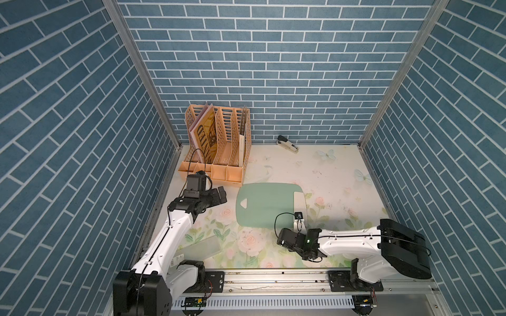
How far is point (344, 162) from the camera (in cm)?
115.7
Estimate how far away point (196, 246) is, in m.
0.828
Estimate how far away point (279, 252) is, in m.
0.829
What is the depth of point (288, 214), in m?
0.746
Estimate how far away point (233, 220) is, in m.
0.922
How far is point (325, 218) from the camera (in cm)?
93.1
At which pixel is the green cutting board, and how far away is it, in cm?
(270, 205), 94.9 cm
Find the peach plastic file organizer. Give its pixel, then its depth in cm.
(233, 146), 107.1 cm
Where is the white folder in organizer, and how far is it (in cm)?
(242, 139), 86.1 cm
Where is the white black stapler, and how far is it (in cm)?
(281, 141), 120.9 cm
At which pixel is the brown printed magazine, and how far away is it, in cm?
(203, 132), 95.2 cm
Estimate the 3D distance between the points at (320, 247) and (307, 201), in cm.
41.9
